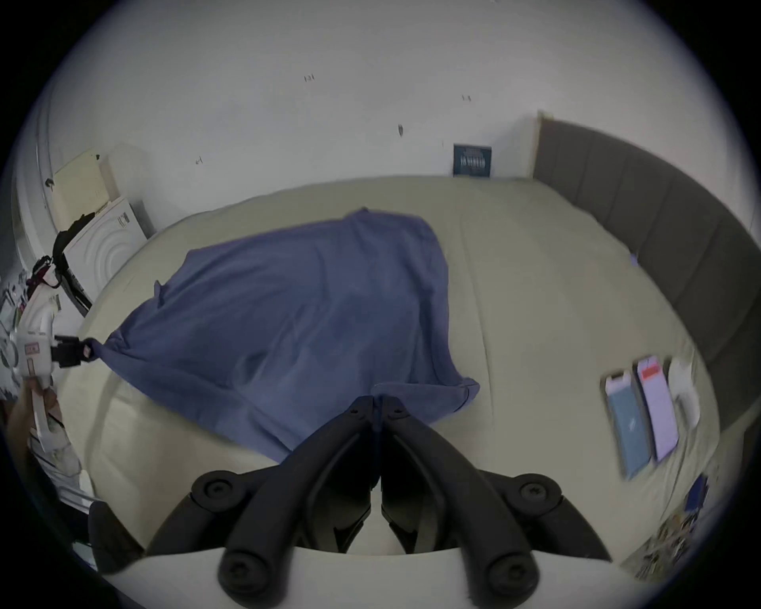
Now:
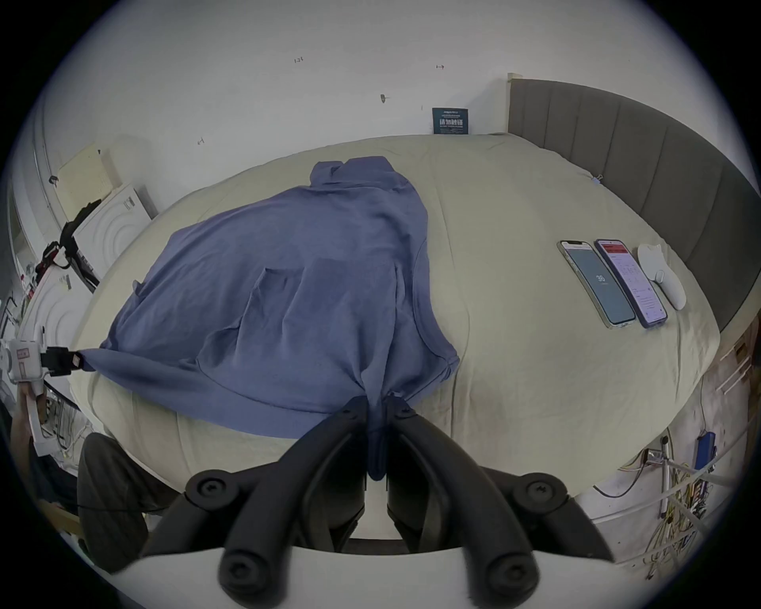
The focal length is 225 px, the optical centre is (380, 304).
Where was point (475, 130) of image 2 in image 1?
[498, 172]
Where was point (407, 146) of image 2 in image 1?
[429, 197]
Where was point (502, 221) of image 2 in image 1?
[551, 355]
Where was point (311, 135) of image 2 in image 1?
[319, 167]
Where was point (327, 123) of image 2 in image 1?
[337, 154]
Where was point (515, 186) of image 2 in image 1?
[560, 282]
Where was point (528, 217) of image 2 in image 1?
[576, 342]
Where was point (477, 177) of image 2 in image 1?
[518, 266]
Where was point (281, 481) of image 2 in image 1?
on the gripper
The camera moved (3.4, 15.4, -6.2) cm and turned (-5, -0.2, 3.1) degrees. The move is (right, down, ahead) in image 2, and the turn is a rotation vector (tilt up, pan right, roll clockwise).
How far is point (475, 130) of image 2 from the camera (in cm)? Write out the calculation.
In image 1: (498, 172)
Lens distortion: too large to triangulate
Estimated depth ≈ 81.7 cm
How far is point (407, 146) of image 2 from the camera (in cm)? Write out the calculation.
In image 1: (429, 197)
Lens distortion: too large to triangulate
Estimated depth ≈ 59.2 cm
